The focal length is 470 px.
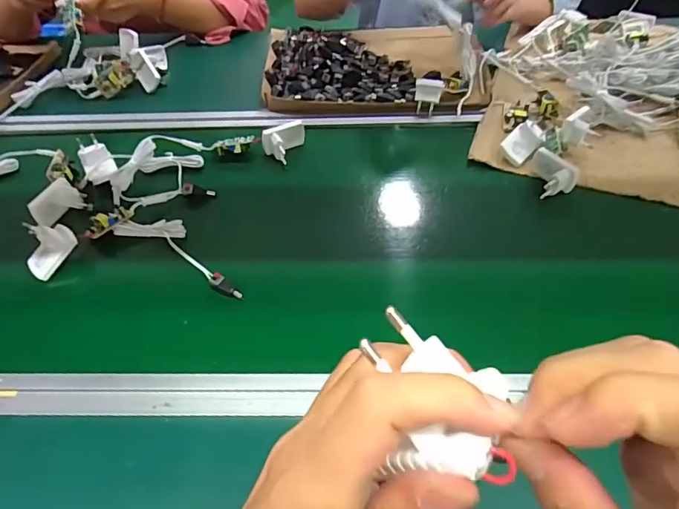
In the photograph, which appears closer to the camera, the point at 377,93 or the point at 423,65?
the point at 377,93

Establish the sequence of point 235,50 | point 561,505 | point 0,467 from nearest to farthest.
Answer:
1. point 561,505
2. point 0,467
3. point 235,50

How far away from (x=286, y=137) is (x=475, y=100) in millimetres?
302

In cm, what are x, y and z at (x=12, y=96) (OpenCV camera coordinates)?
(-52.5, -25.5, 75.9)

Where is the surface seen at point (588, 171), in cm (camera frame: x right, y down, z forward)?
(33.2, -11.1, 63.0)

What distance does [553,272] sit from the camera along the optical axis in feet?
2.811

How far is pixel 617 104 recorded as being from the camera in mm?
664

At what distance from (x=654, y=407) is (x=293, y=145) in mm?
615

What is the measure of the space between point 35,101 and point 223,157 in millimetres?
367

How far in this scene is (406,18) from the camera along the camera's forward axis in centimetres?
100.8

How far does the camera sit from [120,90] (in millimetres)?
786

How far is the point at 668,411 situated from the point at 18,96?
0.926m

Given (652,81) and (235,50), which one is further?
(235,50)

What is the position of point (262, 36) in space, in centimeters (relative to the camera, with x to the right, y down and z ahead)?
(-16.1, -45.8, 99.2)

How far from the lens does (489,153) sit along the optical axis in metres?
0.649

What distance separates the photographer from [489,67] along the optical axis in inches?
31.48

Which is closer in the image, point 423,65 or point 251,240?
point 251,240

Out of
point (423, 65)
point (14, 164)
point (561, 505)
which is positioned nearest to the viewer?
point (561, 505)

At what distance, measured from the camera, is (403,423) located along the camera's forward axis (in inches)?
4.97

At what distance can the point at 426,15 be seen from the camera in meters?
1.014

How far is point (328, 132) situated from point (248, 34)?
0.412m

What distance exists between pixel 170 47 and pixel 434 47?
1.641 ft

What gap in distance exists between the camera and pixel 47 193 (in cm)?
57.8
